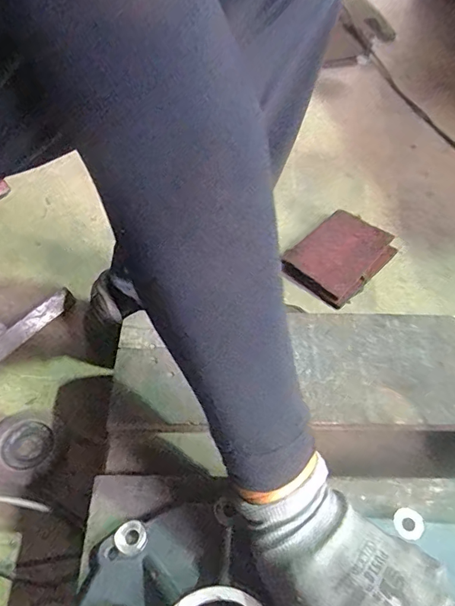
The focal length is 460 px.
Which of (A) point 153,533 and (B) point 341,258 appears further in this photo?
(B) point 341,258

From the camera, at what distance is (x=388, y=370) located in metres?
0.441

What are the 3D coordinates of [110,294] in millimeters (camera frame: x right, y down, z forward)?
(-139, -9, 546)

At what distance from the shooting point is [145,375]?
1.426ft

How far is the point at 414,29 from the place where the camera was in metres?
1.077

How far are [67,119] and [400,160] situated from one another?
0.791 meters

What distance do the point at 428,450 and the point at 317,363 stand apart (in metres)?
0.194

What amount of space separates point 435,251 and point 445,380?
13.49 inches

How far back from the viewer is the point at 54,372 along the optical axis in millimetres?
587

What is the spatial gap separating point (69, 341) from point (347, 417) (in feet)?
1.255

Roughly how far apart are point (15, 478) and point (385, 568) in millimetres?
408

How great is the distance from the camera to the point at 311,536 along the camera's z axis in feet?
0.901

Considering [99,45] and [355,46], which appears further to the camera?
[355,46]

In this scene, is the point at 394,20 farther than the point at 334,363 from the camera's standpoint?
Yes

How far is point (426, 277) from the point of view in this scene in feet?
2.240

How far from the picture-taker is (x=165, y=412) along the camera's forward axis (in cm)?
41.4

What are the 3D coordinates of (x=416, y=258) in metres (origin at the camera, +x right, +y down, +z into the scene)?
(0.292, -0.067, 0.704)

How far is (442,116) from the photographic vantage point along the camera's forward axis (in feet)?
3.099

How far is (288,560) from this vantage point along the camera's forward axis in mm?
268

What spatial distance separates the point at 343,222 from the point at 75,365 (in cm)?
45.5

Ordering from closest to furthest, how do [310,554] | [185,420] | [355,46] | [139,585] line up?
[310,554] → [139,585] → [185,420] → [355,46]

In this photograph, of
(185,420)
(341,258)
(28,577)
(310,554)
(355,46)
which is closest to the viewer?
(310,554)

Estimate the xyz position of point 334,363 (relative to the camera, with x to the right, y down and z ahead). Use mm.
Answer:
(105, 60, 446)
